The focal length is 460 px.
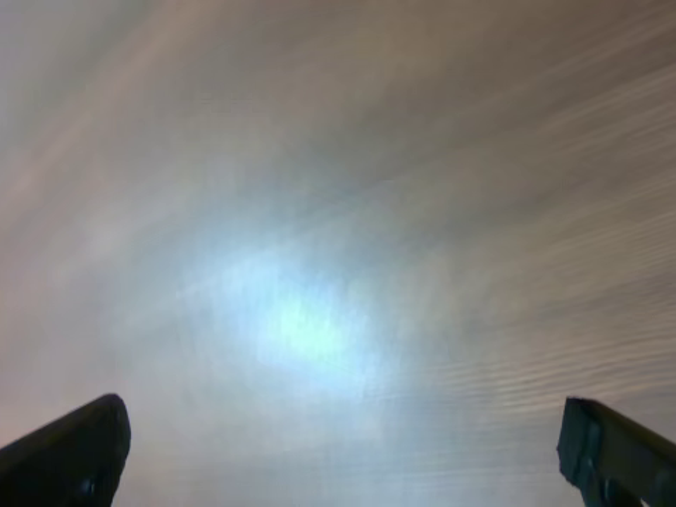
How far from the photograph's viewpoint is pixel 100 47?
438 mm

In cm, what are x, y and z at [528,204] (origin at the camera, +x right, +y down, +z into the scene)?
(9.9, -2.5, 23.4)

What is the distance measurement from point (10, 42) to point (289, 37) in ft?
1.086

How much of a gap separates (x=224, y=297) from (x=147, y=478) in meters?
0.189

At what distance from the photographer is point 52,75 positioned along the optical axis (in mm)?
477

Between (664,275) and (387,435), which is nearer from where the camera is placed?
(664,275)

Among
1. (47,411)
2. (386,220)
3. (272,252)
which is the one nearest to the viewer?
(386,220)

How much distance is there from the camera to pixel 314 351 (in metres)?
0.307

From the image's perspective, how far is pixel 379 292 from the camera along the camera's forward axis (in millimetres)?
281

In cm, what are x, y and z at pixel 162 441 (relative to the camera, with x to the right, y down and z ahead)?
(-14.8, 16.0, 39.1)

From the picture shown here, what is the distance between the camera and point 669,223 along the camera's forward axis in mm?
202

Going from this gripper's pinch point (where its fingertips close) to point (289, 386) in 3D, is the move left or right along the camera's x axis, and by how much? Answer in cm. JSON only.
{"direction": "left", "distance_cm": 3.6}

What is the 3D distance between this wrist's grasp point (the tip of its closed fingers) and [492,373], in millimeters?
173

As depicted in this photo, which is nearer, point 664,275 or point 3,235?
point 664,275

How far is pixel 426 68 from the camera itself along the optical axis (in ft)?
0.865

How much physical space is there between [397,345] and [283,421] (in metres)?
0.107

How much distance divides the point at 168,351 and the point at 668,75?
15.05 inches

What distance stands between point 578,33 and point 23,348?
0.600 m

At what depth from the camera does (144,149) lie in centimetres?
40.2

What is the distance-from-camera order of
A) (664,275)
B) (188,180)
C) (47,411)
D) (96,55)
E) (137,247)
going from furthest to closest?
(47,411), (96,55), (137,247), (188,180), (664,275)

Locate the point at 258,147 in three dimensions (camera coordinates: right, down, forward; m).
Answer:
(-0.057, -0.077, 0.332)

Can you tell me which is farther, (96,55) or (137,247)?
(96,55)

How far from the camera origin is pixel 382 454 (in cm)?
28.0

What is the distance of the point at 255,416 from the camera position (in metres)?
0.335

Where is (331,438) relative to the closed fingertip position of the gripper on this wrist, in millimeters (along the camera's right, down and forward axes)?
(-7, 87, 205)

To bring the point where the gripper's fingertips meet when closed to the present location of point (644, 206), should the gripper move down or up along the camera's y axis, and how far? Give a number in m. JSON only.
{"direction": "up", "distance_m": 0.056}

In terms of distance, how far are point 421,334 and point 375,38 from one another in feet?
0.600
